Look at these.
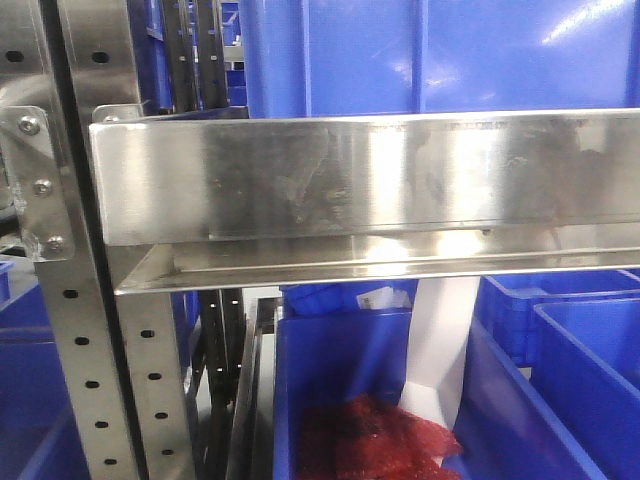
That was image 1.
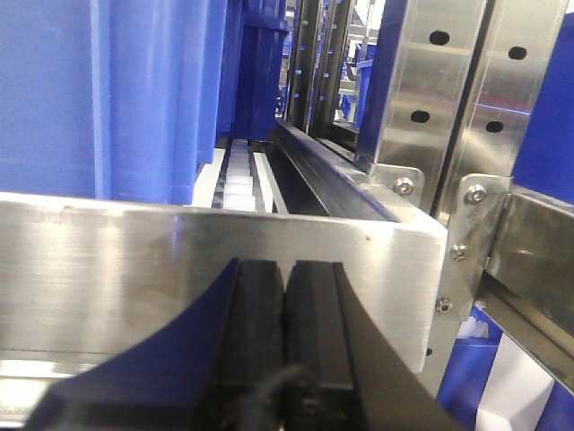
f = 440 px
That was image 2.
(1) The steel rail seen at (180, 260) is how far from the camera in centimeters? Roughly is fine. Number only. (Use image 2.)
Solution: 16
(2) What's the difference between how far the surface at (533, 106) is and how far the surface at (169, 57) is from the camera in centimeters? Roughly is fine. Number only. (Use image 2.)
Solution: 18
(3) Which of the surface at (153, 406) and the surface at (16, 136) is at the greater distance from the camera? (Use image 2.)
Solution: surface at (16, 136)
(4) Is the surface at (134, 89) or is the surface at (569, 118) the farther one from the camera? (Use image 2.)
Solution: surface at (569, 118)
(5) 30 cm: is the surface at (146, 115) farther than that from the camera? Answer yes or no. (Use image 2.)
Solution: No.
